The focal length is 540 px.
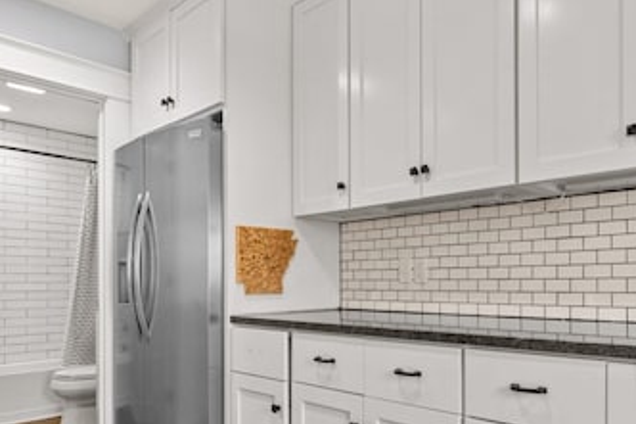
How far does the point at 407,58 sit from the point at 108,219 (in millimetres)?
2037

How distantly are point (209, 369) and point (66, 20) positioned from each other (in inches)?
82.4

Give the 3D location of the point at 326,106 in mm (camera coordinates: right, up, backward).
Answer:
(62, 471, -2608)

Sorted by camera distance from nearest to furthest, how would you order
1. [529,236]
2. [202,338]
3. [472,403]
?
[472,403], [529,236], [202,338]

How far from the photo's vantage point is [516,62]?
5.94 feet

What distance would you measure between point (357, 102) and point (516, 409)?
1.52 metres

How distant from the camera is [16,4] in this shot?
127 inches

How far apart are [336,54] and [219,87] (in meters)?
0.55

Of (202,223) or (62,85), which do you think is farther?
(62,85)

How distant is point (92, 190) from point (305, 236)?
108 inches

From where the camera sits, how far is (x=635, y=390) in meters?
1.10

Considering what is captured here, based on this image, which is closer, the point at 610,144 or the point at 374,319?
the point at 610,144

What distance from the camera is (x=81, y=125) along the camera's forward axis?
16.9 feet

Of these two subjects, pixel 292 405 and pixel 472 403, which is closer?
pixel 472 403

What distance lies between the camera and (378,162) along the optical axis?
7.57 ft

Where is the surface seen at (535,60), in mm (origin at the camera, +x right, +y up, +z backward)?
(714, 489, -1743)

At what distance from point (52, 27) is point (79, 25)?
0.14 meters

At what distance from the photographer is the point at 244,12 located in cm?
275

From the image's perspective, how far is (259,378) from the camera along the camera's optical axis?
231cm

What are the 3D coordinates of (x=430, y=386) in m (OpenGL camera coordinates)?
(0.35, -0.54, -1.58)

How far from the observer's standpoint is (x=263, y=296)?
2623 millimetres

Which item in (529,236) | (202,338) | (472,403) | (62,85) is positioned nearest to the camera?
(472,403)

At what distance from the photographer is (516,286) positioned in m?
2.04
